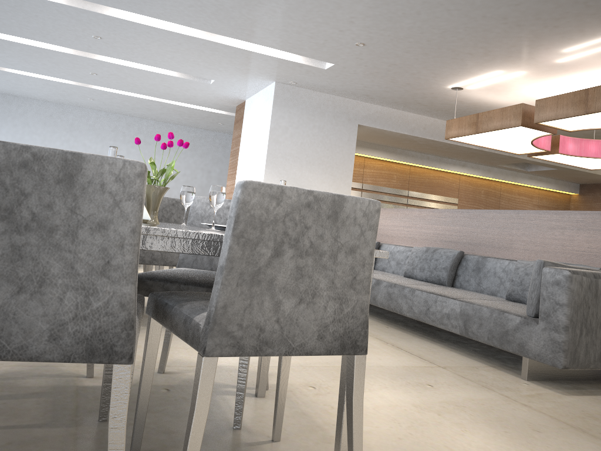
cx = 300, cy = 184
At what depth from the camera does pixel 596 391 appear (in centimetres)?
273

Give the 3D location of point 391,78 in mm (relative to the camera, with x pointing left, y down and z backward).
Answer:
(-1050, -1215, -5972)

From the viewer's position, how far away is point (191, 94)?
25.7 ft

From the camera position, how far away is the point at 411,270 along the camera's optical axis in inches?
182

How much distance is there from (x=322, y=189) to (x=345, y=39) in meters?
2.41

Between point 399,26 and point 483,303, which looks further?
point 399,26

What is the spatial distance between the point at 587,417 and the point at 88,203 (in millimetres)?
2307

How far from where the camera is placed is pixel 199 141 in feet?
35.4

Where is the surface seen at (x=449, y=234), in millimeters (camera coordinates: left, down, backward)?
(-1352, 447, -4695)

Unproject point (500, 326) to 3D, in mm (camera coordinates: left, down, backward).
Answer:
(-1130, 804, -2935)

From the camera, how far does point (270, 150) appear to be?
657 cm

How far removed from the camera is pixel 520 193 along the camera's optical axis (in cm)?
988

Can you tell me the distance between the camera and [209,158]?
1086 centimetres

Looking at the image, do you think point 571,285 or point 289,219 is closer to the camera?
point 289,219

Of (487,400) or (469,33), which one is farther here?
(469,33)

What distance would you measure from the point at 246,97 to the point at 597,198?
698 centimetres

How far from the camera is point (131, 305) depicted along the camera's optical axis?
971 mm

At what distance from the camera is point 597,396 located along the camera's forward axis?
8.63 feet

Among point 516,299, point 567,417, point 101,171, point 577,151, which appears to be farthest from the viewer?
point 577,151

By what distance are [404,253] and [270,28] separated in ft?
8.17

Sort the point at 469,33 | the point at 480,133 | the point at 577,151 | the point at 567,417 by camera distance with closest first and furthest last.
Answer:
the point at 567,417 < the point at 469,33 < the point at 480,133 < the point at 577,151

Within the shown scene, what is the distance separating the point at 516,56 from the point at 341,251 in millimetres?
4320

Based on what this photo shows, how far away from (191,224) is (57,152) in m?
1.31
